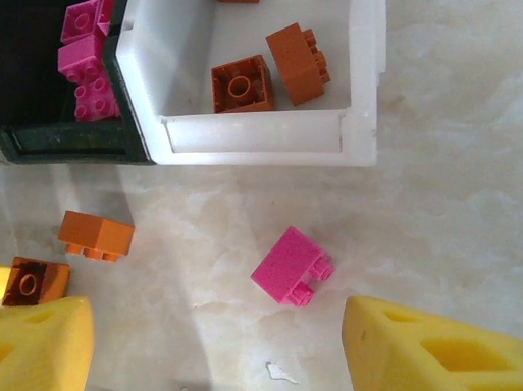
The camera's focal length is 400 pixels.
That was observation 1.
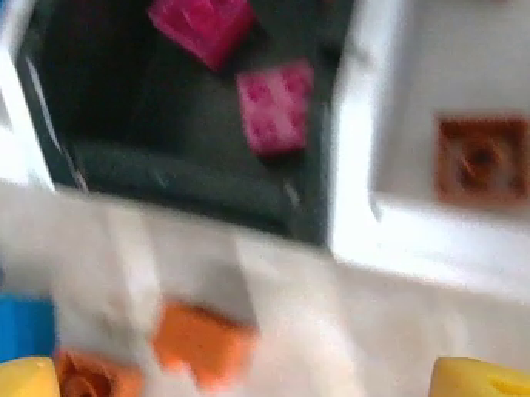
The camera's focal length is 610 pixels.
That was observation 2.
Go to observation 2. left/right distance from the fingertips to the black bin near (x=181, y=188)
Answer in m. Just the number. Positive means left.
+0.023
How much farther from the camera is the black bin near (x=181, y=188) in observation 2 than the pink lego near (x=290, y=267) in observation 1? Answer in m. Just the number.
0.052
